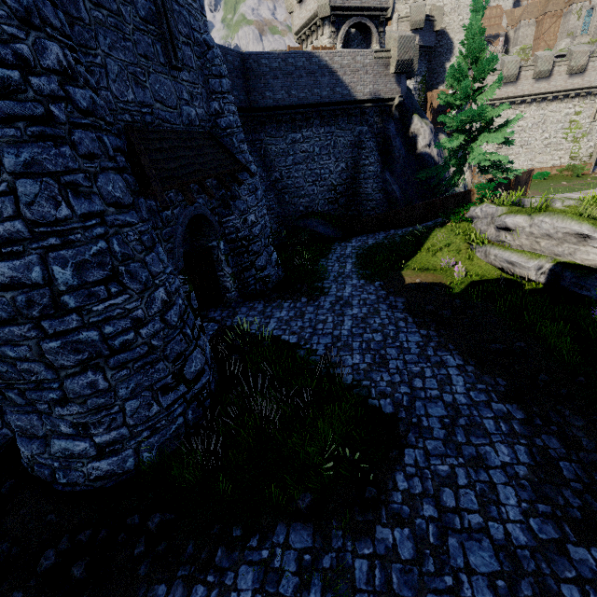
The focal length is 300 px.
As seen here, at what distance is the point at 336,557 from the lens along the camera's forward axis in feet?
15.5

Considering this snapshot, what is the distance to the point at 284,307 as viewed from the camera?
39.8 feet

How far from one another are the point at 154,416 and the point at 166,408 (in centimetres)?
28

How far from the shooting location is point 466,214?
15.6 metres

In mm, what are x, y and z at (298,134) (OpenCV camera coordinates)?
(30, -10566, 19266)

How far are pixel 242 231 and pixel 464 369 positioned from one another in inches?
370

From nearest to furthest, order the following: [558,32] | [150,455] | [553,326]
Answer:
[150,455] < [553,326] < [558,32]

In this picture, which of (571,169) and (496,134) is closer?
(496,134)

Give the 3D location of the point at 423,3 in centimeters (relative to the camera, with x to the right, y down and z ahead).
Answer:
(1269, -3007, 3041)

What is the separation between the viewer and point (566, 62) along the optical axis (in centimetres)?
2964

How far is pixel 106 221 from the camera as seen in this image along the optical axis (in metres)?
5.17

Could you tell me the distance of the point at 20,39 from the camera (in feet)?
13.8

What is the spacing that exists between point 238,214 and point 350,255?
23.6 ft

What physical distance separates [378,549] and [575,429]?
190 inches

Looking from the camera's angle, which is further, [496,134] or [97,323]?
[496,134]

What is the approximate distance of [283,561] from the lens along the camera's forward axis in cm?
475

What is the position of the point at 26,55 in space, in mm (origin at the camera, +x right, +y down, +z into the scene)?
(-3861, -3450, 4238)

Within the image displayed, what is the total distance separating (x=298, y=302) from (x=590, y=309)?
9.45 metres

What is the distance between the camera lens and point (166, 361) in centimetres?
647

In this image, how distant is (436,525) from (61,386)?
6.97 meters

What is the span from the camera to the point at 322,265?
15.9 meters

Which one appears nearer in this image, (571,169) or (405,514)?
(405,514)

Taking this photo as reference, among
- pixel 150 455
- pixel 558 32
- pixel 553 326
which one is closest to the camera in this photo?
pixel 150 455
